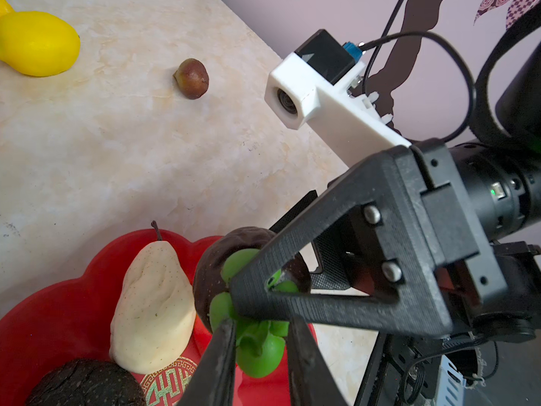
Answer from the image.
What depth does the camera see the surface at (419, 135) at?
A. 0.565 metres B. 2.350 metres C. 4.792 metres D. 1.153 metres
A.
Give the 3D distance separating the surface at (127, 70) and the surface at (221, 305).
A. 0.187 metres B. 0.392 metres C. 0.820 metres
B.
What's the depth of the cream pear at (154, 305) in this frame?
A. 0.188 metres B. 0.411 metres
A.
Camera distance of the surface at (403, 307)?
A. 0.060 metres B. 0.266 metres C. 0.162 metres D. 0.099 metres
D.
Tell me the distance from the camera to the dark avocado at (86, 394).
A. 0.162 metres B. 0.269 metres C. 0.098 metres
A.
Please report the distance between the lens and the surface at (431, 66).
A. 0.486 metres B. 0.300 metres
A.
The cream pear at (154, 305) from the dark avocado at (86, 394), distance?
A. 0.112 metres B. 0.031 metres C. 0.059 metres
C.
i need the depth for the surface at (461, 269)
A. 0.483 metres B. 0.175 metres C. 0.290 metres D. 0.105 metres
D.
